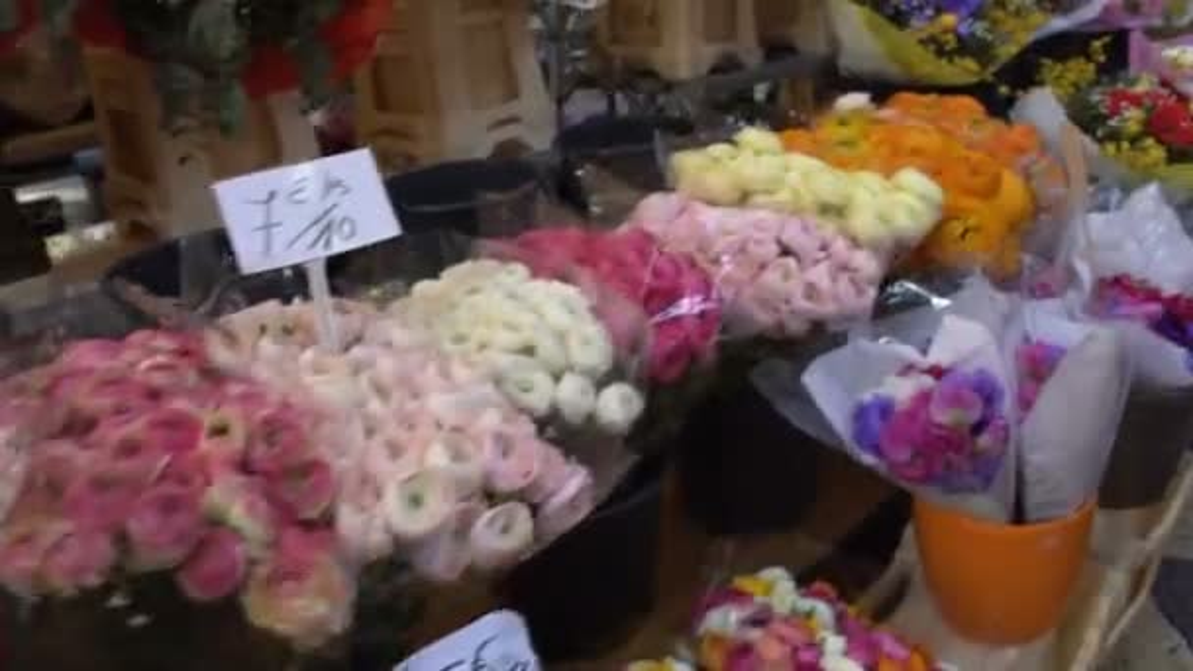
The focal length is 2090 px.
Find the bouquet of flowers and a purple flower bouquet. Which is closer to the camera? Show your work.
Bouquet of flowers: at (416, 442), depth ≈ 148.7 cm
Purple flower bouquet: at (927, 414), depth ≈ 177.3 cm
Compare the depths: 148.7 < 177.3
Answer: bouquet of flowers
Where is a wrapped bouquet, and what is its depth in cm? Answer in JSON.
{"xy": [766, 263], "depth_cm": 185.4}
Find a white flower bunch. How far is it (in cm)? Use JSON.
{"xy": [811, 189], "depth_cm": 196.7}
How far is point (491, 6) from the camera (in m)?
2.515
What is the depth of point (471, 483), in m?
1.474
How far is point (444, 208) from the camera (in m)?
2.073
